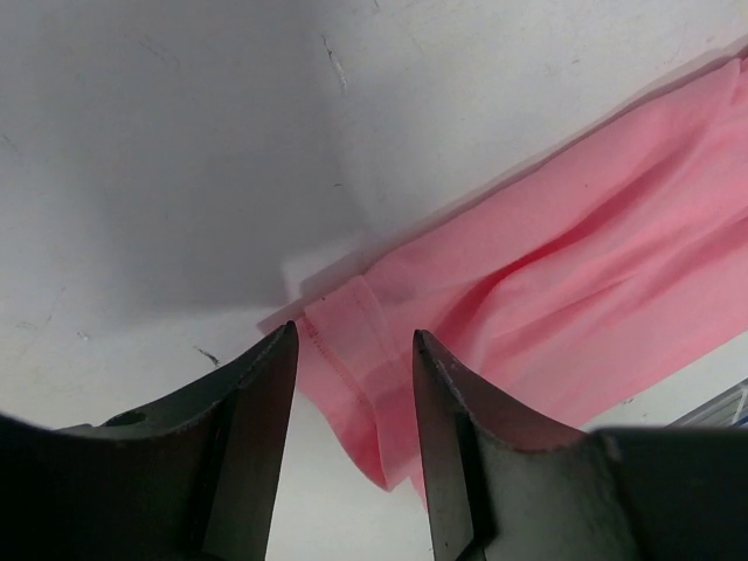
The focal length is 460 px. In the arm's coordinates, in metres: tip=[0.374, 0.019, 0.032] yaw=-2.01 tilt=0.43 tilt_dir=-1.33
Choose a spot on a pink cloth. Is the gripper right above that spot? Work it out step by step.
Pink cloth: at (590, 279)
Going straight down, the gripper lands at: (340, 306)
Gap right in the picture ≈ 0.118 m
Gap up in the picture ≈ -0.016 m, ignoring height (the point only appears above the landing spot because of the viewpoint)
Picture right, in the arm's axes = (cos(yaw), sin(yaw)) = (cos(-2.01), sin(-2.01)) = (-0.425, -0.905)
Picture up, in the arm's axes = (-sin(yaw), cos(yaw)) = (0.905, -0.425)
Move = gap right × picture right + gap up × picture up = 0.118 × (-0.425, -0.905) + (-0.016) × (0.905, -0.425) = (-0.065, -0.100) m
New position = tip + move = (0.374, 0.019) + (-0.065, -0.100) = (0.309, -0.081) m
Distance to move = √((-0.065)² + (-0.100)²) = 0.119 m
Lined up (within 0.02 m)? 0.119 ≥ 0.02, so no
